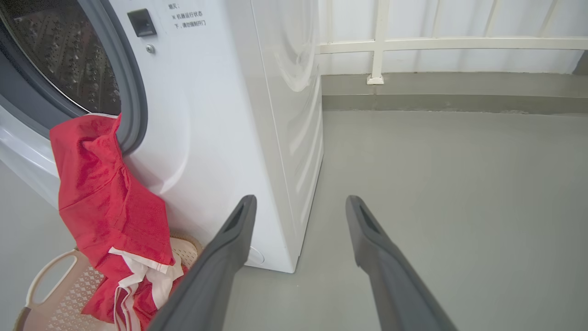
- the point at [191, 145] depth: 258 millimeters
- 3D dist the point at [543, 199] to the point at [177, 13]: 757 millimeters
- Distance (the point at [203, 232], the point at [191, 145]): 189 millimeters
- the point at [103, 266] depth (from camera): 339 millimeters
- the point at [203, 232] depth: 382 millimeters
- depth of the point at [543, 199]: 484 millimeters
